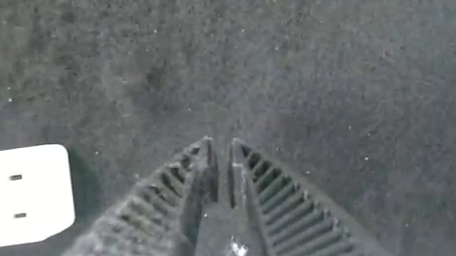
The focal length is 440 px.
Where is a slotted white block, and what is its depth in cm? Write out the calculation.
Location: (12, 193)
Edges: (3, 151), (15, 244)
Apparent size = √((15 − 3)² + (244 − 151)²) = 94 px
Real size ≈ 3.2 cm
Distance = focal length × real size / apparent size = 440 × 3.2 / 94 = 15.0 cm
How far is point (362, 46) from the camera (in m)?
0.153
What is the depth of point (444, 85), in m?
0.150
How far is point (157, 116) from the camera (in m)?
0.155
